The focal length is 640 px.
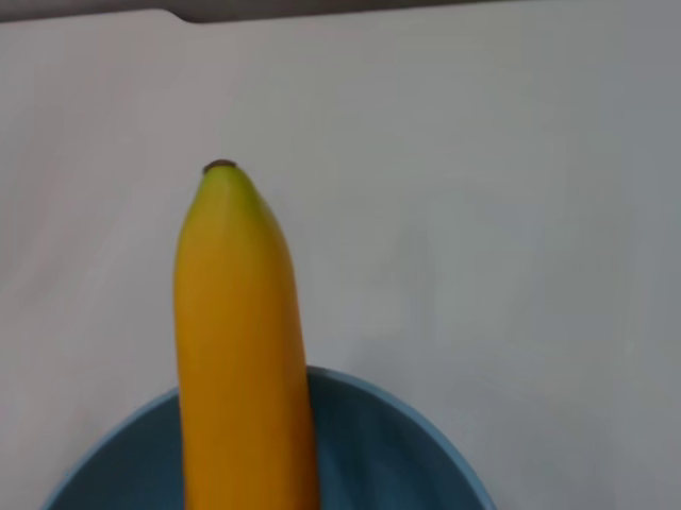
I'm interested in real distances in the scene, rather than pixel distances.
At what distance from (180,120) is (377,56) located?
0.139m

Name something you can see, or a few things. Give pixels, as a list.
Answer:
- banana [239,352]

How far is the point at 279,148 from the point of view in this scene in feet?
1.280

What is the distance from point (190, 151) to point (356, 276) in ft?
0.541

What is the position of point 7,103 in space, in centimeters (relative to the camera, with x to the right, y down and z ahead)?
(-27.3, -12.3, 52.3)

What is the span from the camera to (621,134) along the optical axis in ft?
1.048

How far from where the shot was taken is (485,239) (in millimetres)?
304

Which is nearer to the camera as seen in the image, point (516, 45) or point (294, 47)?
point (516, 45)

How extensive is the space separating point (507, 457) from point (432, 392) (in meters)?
0.039

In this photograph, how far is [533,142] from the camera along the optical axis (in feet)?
1.092

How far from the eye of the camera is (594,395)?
245 millimetres

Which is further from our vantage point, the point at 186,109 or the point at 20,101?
the point at 20,101

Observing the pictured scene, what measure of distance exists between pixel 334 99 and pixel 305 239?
112mm

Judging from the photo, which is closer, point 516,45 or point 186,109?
point 516,45

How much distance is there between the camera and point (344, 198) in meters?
0.348

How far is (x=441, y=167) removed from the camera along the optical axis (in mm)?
341

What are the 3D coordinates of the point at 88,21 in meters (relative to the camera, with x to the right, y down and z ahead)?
(-0.224, -0.204, 0.564)

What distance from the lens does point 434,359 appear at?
0.273m
